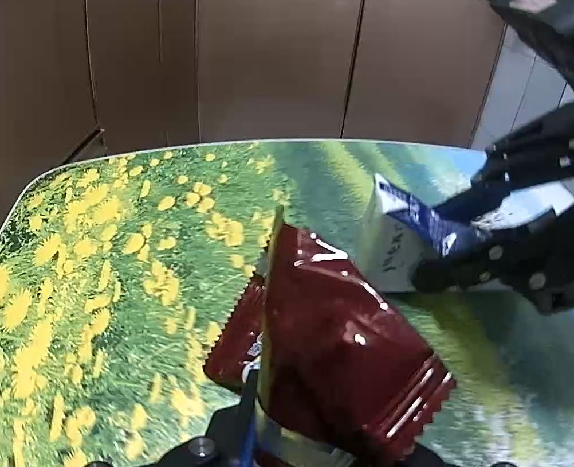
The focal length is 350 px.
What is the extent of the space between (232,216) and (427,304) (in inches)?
5.14

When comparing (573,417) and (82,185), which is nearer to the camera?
(573,417)

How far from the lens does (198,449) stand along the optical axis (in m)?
0.07

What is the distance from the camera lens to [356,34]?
2.851 ft

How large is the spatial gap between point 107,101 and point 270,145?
31.0 centimetres

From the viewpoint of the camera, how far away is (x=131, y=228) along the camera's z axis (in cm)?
21.3

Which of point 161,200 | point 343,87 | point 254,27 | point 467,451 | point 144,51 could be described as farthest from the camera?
point 343,87

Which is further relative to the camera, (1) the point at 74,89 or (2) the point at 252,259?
(1) the point at 74,89

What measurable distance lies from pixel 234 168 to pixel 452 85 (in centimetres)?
95.9

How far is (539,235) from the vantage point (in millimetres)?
118

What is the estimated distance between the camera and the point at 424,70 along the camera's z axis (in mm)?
920

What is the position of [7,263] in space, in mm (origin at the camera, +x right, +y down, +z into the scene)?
(-190, 11, 183)

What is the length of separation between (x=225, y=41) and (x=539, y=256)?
98.8 centimetres

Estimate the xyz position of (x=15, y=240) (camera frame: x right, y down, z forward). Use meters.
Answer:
(-0.198, -0.004, 0.201)

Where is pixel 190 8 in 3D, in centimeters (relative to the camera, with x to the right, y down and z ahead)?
(-25.5, -60.1, 76.8)

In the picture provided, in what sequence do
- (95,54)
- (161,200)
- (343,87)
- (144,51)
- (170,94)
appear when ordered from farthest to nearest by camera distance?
(343,87), (170,94), (144,51), (95,54), (161,200)

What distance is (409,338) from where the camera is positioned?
0.07 meters

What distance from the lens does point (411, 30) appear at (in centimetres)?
84.6

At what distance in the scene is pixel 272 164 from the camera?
11.07 inches

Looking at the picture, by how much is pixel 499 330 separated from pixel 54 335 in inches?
9.50

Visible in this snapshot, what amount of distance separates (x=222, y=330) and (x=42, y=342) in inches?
3.93

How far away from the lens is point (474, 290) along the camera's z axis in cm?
18.9

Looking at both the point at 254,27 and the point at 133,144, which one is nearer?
the point at 133,144
